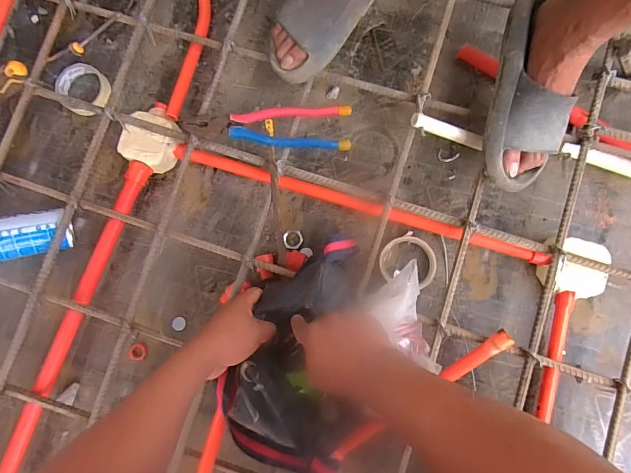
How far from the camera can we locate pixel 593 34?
17.76 inches

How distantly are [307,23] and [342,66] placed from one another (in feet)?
0.44

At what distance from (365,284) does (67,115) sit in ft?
2.01

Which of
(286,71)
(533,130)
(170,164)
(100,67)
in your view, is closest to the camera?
(533,130)

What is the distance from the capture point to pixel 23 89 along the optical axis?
25.86 inches

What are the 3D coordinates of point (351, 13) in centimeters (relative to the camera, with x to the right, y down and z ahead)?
(5.3, -32.7, 57.1)

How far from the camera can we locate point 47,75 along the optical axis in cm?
70.8

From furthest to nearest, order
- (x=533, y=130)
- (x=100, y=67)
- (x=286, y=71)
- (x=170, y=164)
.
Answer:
(x=100, y=67)
(x=170, y=164)
(x=286, y=71)
(x=533, y=130)

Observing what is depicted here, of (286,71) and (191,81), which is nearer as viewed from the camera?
(286,71)

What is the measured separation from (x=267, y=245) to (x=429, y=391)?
0.40 m

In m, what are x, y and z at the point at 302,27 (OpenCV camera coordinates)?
(-0.019, -0.313, 0.587)

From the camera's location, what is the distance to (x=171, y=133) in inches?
25.32

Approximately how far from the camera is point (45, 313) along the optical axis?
66.7cm

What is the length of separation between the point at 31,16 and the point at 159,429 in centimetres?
82.5

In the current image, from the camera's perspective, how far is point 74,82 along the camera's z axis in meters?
0.74

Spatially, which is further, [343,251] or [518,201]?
[518,201]

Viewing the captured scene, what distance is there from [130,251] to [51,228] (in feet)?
0.39

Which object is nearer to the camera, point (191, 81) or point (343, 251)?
point (343, 251)

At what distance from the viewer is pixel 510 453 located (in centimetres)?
25.7

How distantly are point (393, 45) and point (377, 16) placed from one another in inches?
2.47

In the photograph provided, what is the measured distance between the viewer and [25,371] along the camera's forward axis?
0.68 metres

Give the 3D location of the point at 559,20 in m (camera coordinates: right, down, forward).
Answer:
(0.308, -0.272, 0.482)

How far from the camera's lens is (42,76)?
0.70 metres
